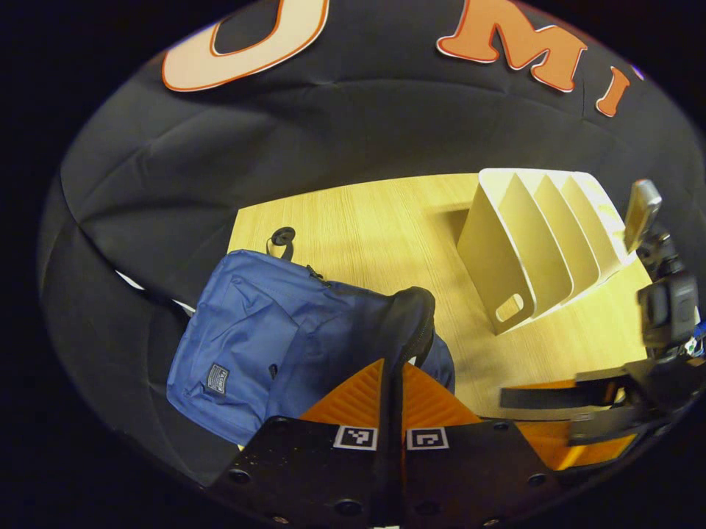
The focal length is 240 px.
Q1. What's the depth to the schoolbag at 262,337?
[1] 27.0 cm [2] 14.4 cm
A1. [1] 27.0 cm

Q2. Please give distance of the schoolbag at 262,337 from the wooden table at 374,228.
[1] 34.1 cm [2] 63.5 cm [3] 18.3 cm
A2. [1] 34.1 cm

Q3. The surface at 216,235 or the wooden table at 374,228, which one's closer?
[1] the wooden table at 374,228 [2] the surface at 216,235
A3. [1] the wooden table at 374,228

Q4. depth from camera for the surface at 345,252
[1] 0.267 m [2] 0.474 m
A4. [2] 0.474 m

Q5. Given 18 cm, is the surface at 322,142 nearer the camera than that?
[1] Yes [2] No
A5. [2] No

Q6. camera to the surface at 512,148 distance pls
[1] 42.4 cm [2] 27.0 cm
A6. [1] 42.4 cm

